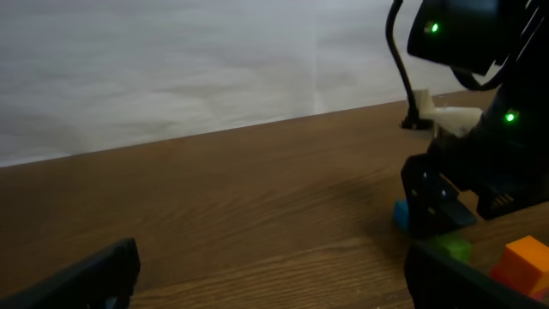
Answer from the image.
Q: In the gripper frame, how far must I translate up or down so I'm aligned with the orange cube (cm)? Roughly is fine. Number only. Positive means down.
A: 11
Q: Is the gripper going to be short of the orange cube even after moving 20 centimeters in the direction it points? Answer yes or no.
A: No.
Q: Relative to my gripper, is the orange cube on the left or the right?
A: right
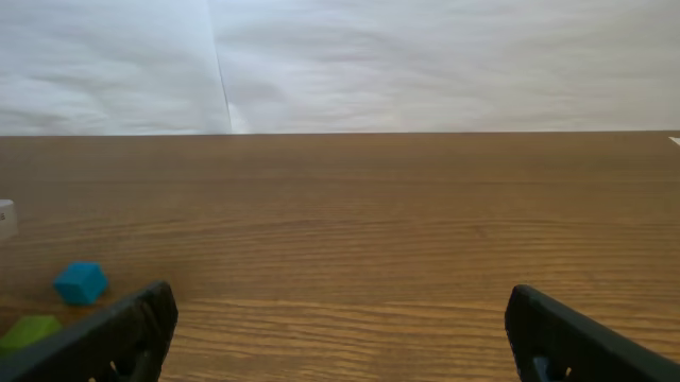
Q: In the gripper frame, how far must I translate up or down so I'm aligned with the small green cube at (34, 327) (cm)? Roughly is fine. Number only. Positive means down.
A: 14
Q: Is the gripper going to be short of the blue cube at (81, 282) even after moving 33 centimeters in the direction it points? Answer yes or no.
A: No.
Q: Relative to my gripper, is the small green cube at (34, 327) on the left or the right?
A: left
